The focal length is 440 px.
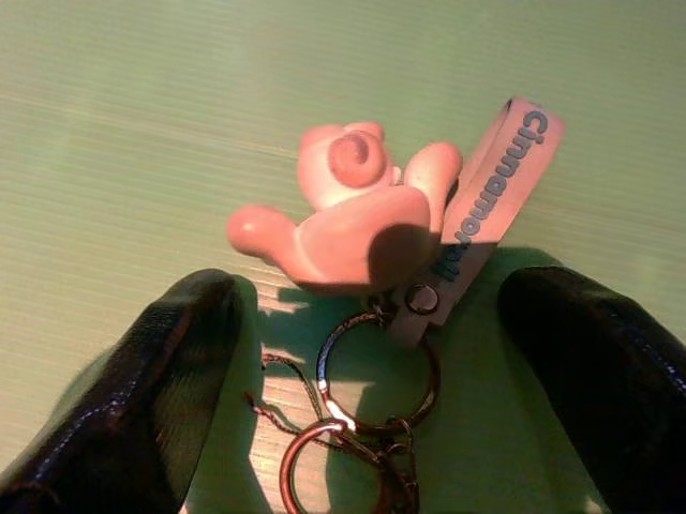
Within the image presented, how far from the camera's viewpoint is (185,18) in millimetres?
130

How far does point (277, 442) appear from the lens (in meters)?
0.095

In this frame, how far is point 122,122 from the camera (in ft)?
0.386

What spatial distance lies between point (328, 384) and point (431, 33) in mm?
104

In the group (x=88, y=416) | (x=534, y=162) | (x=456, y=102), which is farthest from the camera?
(x=456, y=102)

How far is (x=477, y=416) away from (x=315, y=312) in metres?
0.043

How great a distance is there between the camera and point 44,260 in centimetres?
10.6

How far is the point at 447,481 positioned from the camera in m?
0.090

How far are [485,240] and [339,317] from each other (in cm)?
3.8

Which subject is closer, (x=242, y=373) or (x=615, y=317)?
(x=615, y=317)

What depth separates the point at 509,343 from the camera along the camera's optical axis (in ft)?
0.335

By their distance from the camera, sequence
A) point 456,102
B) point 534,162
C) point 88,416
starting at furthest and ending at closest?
point 456,102
point 534,162
point 88,416

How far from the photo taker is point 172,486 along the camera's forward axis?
68mm

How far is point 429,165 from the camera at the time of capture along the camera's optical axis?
0.090m

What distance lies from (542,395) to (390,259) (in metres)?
0.049

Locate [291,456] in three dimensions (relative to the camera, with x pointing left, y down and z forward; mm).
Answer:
(11, 43, 92)

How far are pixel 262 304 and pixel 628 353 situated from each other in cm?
7.5

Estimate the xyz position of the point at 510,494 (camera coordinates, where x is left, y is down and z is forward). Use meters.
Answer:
(-0.035, 0.049, 0.088)

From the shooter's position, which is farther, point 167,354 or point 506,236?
point 506,236

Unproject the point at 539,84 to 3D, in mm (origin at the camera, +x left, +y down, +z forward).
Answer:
(-56, -48, 121)

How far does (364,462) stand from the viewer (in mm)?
93

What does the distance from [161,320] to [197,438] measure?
23 millimetres
